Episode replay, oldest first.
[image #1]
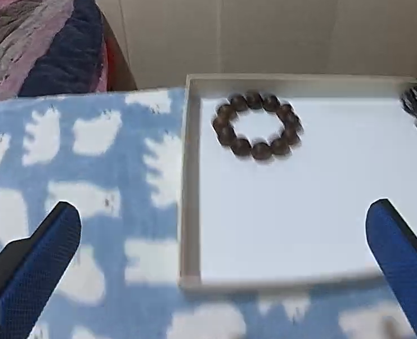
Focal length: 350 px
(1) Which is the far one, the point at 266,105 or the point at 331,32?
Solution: point at 331,32
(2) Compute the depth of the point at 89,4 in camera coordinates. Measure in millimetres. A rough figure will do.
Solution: 953
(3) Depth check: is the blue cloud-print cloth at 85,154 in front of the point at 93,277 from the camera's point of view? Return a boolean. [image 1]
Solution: false
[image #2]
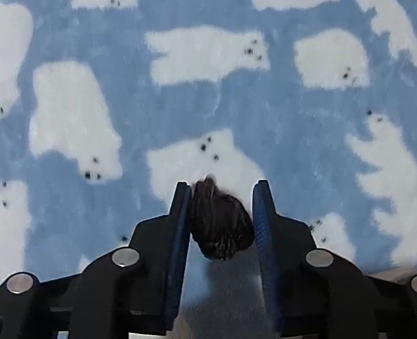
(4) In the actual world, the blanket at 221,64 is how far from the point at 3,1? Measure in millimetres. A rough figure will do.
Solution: 172
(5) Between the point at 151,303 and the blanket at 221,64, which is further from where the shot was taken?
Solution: blanket at 221,64
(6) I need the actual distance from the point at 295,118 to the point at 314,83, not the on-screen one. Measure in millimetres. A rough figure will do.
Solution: 30
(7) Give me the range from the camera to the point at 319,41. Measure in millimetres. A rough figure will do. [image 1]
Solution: 1097
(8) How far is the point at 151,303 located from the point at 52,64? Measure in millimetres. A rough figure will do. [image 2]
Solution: 172
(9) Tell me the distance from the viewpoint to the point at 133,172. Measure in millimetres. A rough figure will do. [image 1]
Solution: 332
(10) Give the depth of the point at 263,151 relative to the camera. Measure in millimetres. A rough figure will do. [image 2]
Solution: 186
